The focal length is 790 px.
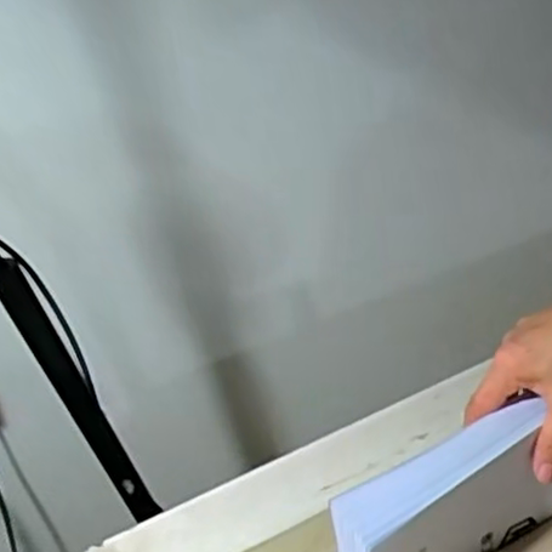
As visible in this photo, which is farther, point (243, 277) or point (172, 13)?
point (243, 277)

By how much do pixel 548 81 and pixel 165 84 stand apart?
546 mm

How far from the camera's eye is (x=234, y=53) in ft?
3.065

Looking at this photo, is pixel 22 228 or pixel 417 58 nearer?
pixel 22 228

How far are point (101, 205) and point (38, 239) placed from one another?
0.072 meters

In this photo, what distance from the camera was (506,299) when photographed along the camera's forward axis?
112.5 cm

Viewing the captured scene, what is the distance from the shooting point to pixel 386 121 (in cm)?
111.6

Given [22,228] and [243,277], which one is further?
[243,277]

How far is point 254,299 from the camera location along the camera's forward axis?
3.284 ft

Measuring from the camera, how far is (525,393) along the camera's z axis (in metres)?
0.504

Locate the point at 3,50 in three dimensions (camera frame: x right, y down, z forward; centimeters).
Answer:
(-23.4, -19.3, 80.5)

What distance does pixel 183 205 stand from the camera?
933 mm

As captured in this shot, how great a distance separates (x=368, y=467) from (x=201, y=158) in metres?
0.431

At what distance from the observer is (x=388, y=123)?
43.99 inches

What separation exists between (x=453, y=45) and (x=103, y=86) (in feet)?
1.562

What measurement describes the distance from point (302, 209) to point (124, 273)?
0.240 meters

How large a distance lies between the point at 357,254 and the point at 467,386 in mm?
387

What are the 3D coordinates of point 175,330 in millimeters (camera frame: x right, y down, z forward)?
(-115, 68, 976)

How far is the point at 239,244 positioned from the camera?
97.8 centimetres

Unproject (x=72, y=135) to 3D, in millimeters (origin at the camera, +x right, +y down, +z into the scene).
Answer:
(-191, -130, 856)

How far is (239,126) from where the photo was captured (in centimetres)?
96.2
